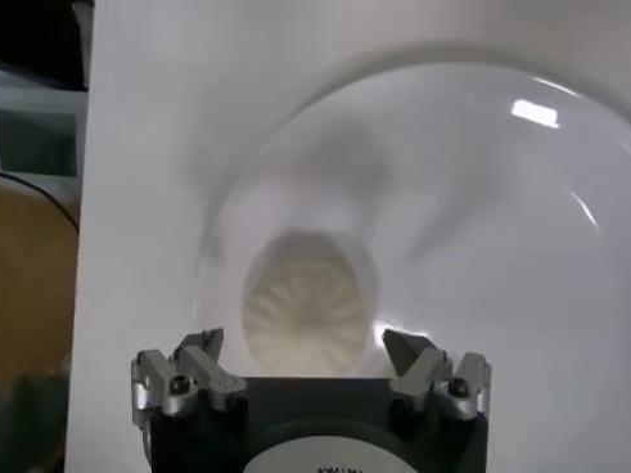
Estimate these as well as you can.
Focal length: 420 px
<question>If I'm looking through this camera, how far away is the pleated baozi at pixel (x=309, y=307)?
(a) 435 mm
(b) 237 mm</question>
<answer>(b) 237 mm</answer>
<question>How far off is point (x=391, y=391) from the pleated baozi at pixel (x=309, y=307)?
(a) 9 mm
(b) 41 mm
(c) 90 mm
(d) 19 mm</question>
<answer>(c) 90 mm</answer>
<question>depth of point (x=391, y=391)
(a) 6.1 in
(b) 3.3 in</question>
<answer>(a) 6.1 in</answer>
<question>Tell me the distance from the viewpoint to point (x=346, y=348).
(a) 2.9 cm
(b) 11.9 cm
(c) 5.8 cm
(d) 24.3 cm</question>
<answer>(d) 24.3 cm</answer>
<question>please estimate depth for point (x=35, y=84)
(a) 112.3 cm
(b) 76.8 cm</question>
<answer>(b) 76.8 cm</answer>
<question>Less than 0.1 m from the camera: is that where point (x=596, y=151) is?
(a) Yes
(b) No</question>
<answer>(b) No</answer>
